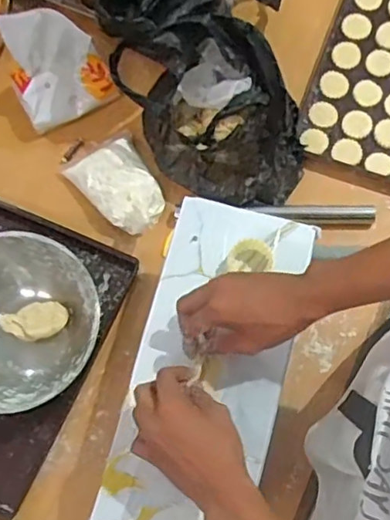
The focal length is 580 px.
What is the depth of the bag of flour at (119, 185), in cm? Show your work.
Opposite edges: (87, 148), (158, 221)
True size ≈ 14.0 cm
Size in pixels = √((158 - 87)² + (221 - 148)²) = 102 px
Depth = focal length · true size / size in pixels = 580 · 14.0 / 102 = 79.6 cm
